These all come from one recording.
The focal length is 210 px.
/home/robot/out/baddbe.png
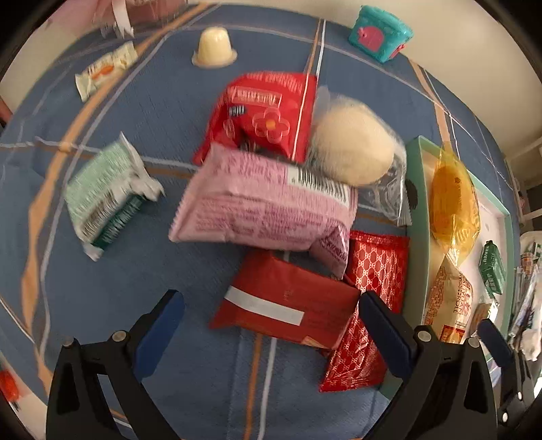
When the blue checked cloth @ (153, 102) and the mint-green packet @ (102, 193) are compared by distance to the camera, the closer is the mint-green packet.
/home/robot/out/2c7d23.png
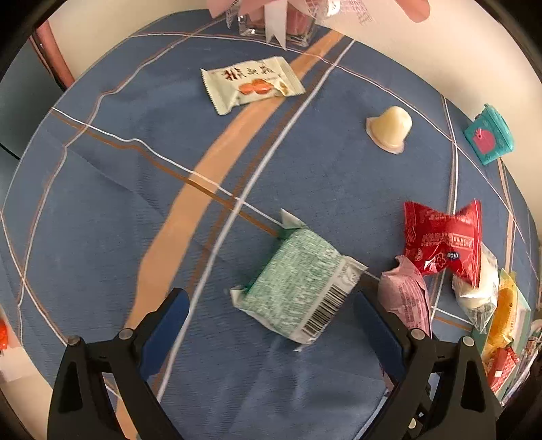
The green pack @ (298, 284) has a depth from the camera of 11.2cm.
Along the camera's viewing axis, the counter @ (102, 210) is 13.2cm out.
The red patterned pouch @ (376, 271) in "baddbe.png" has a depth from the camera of 12.7cm.
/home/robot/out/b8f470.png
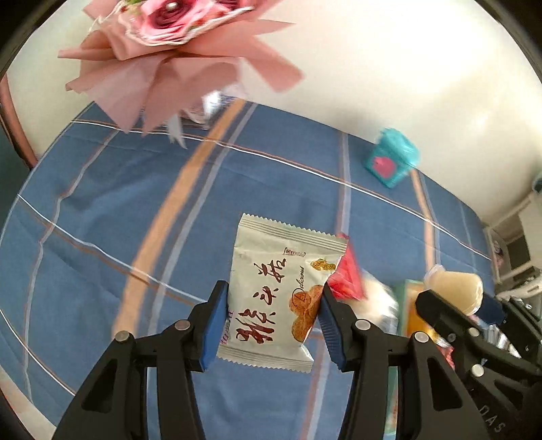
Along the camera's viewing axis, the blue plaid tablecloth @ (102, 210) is 21.4cm out.
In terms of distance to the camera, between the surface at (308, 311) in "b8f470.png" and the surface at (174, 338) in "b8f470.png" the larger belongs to the surface at (308, 311) in "b8f470.png".
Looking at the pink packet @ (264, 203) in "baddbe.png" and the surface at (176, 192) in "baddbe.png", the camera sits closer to the pink packet @ (264, 203) in "baddbe.png".
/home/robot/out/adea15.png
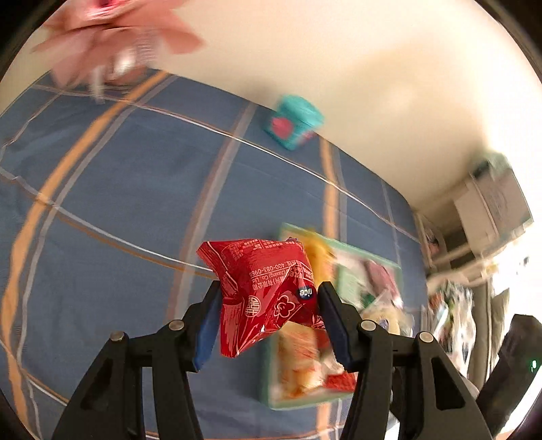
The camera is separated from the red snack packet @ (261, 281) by 9.7cm.
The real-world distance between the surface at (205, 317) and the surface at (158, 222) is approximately 17.9cm.
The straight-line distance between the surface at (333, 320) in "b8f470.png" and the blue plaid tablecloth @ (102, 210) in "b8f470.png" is 29.5cm.
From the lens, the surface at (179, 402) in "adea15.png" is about 4.0cm away.
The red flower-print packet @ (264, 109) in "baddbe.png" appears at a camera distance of 10.0cm.
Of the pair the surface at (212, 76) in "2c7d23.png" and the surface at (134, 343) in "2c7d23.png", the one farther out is the surface at (212, 76) in "2c7d23.png".
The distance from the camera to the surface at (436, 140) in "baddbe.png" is 18.3cm.
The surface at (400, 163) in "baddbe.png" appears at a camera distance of 10.9cm.
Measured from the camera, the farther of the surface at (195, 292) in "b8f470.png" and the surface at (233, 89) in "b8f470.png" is the surface at (233, 89) in "b8f470.png".
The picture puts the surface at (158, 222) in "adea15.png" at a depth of 21.9cm.
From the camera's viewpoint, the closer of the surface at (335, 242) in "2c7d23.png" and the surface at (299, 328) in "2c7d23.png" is the surface at (299, 328) in "2c7d23.png".
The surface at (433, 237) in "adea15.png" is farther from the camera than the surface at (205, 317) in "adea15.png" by 60.7cm.
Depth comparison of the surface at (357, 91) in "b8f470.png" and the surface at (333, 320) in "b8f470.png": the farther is the surface at (357, 91) in "b8f470.png".
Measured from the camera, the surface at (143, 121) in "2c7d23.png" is 15.3cm away.
